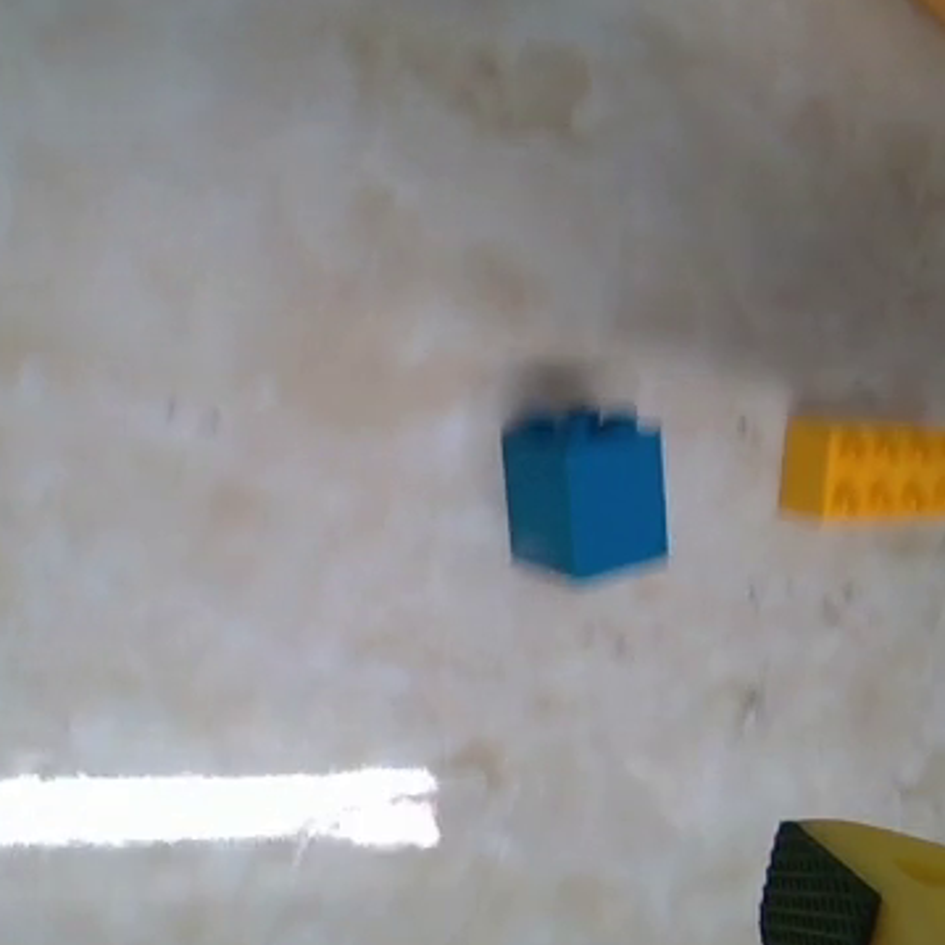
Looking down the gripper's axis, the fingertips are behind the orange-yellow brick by twenty-three centimetres.
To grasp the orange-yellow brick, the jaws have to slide right.
